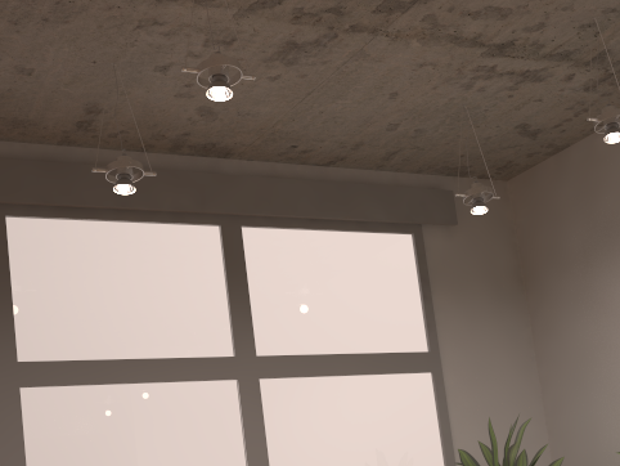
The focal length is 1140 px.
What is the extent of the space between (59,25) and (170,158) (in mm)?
1271

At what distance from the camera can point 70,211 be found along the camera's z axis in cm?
476

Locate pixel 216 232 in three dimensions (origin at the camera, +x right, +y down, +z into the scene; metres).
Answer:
(-0.41, 0.00, 5.05)

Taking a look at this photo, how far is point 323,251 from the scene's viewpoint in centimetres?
528

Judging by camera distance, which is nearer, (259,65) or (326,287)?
(259,65)

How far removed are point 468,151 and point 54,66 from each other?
2.11 meters

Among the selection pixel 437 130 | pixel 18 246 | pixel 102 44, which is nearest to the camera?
pixel 102 44

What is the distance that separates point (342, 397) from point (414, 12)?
6.07ft

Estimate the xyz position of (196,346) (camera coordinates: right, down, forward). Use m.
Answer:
(-0.48, 0.48, 4.84)

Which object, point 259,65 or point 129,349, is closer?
point 259,65

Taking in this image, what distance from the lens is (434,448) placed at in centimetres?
524

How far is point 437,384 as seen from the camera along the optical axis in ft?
17.6

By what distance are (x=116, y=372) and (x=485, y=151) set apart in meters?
2.07

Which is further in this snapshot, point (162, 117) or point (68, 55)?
point (162, 117)

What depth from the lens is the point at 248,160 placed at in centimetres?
525

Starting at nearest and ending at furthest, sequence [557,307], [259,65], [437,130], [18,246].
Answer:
[259,65]
[18,246]
[437,130]
[557,307]

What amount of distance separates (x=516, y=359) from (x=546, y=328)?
22 centimetres

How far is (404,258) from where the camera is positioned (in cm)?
549

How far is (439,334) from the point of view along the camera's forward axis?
17.9 feet

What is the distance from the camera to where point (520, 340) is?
5.69 m

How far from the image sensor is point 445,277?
5581 mm

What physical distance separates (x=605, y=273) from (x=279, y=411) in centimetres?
167

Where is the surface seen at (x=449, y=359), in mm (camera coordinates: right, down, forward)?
(675, 611, 5444)
